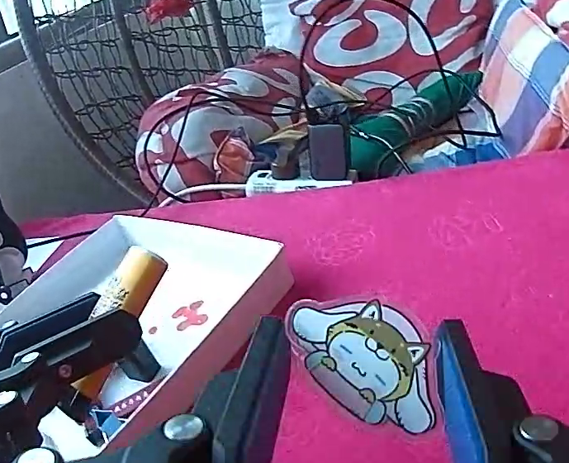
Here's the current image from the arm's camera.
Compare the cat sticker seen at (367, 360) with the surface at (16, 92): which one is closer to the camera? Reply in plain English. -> That would be the cat sticker seen at (367, 360).
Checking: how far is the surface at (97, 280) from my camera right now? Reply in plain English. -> Roughly 53.2 cm from the viewpoint.
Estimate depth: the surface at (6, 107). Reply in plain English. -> That's 77.1 cm.
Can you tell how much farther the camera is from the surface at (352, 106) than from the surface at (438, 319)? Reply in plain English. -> The surface at (352, 106) is 50.3 cm farther back.
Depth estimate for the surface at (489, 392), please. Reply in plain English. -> Roughly 8.6 cm from the viewpoint.
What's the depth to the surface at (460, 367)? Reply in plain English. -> 9.4 cm.
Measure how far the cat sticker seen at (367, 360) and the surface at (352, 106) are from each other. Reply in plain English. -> I get 76.8 cm.
